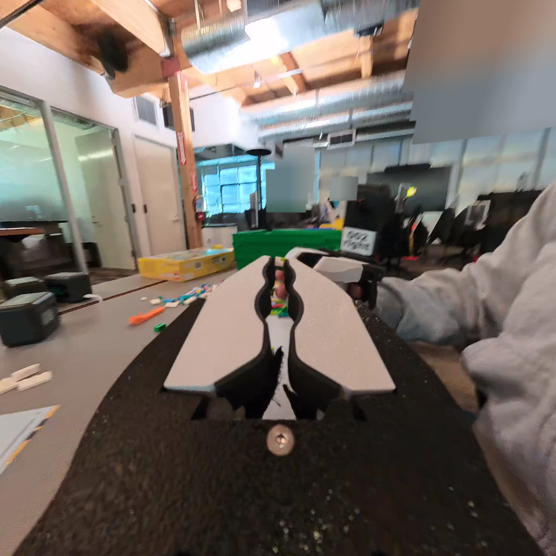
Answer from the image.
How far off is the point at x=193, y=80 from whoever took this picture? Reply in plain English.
Seen from the camera, the point at x=193, y=80 lies at a depth of 4.34 m.
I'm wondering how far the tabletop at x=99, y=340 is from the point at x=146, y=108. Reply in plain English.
In the real scene, the point at x=146, y=108 and the tabletop at x=99, y=340 are separated by 5.51 m, point to point.
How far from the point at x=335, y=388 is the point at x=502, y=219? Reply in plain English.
A straight line from the point at x=502, y=219 to the point at x=335, y=388 would be 3.67 m long.
